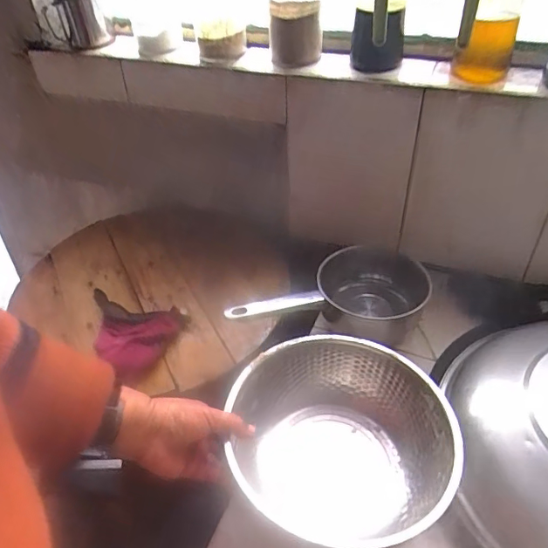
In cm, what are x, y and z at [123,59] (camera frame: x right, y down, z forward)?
(-24.9, -35.4, 79.9)

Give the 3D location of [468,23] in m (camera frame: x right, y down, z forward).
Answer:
(0.257, -0.333, 0.655)

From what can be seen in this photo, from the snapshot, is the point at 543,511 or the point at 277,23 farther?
the point at 277,23

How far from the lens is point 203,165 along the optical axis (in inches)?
35.43

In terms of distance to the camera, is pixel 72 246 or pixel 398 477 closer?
pixel 398 477

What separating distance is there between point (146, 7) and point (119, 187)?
0.36 m

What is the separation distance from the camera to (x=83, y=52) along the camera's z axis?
81.5 centimetres

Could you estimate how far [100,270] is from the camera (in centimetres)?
83.0

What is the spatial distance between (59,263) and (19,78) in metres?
0.35

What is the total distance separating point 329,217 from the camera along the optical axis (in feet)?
3.27

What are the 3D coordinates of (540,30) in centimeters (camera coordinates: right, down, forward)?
(36.3, -33.2, 67.6)

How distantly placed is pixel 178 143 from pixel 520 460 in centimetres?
70.5

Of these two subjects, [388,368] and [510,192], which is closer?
[388,368]

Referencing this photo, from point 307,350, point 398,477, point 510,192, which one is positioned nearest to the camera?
point 398,477

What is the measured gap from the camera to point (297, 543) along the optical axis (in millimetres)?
509

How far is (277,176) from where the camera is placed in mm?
857

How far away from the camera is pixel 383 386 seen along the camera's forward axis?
620 mm

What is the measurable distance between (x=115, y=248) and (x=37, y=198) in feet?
1.12

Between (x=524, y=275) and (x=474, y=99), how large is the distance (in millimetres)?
343

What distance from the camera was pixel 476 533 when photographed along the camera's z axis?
510mm

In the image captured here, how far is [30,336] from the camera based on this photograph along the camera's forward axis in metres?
0.43

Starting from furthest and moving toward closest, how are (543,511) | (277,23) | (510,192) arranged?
(510,192) → (277,23) → (543,511)

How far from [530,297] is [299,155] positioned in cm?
45.7
